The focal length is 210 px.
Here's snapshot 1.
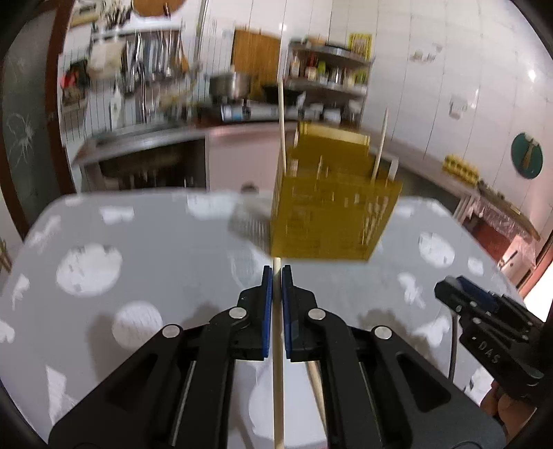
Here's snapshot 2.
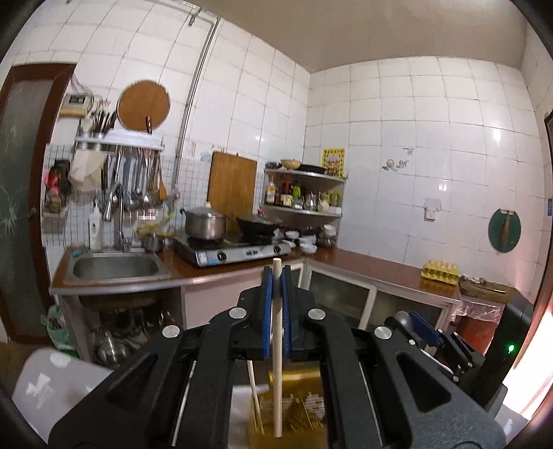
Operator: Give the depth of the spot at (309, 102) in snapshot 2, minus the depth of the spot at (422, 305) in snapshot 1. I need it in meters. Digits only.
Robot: 1.941
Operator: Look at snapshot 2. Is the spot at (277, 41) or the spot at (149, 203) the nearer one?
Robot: spot at (149, 203)
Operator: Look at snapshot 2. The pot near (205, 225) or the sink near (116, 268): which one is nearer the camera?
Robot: sink
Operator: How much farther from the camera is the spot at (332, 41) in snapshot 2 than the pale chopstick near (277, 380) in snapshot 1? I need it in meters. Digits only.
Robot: 1.361
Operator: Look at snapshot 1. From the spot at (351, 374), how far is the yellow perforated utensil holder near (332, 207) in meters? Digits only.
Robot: 0.213
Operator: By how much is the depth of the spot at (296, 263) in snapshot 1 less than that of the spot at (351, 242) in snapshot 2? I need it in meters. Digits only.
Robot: 1.583
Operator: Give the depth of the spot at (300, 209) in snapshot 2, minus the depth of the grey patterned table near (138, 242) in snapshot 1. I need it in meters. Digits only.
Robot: 1.549
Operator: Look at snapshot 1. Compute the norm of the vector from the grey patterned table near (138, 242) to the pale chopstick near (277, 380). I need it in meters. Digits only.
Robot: 0.276
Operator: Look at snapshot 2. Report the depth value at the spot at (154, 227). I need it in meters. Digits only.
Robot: 1.197
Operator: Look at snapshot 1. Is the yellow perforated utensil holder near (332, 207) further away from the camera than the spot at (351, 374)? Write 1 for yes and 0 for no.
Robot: 1
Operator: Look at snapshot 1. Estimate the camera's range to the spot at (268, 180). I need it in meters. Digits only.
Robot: 1.375
